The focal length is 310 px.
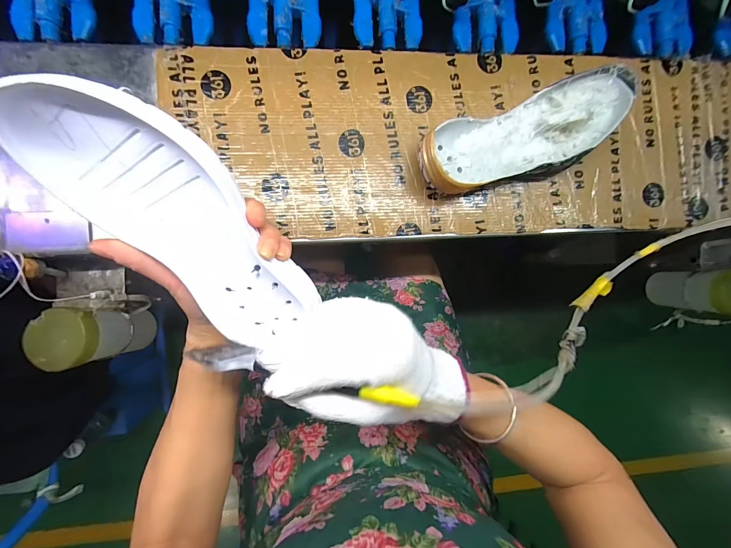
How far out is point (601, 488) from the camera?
0.28 metres

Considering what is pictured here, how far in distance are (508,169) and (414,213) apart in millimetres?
125

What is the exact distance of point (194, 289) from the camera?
0.25 meters

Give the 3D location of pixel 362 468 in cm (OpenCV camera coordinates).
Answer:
(-0.3, 20.6, 33.2)

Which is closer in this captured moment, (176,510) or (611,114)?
(176,510)

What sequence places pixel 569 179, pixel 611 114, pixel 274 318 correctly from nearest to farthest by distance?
pixel 274 318 → pixel 611 114 → pixel 569 179

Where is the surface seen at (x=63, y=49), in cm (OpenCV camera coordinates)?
(-34.2, -25.4, 35.5)

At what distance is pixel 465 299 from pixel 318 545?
1131mm

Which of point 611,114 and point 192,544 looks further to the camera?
point 611,114

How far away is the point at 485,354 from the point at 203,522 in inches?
45.44

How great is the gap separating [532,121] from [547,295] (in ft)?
2.74

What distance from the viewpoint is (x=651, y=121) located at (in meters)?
0.43

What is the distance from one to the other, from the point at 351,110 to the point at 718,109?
51.9cm

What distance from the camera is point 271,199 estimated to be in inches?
14.91

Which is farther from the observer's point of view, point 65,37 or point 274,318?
point 65,37

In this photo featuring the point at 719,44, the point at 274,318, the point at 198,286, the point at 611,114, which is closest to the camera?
the point at 198,286

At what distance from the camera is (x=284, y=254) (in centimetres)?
25.7

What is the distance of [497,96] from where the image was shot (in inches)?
15.99

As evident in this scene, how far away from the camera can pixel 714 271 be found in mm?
511

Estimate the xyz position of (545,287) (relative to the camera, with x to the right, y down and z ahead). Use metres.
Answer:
(0.609, 0.045, 1.058)

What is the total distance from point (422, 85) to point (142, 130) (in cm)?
32.3

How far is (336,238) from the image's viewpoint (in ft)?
1.28

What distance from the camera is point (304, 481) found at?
34.0 cm
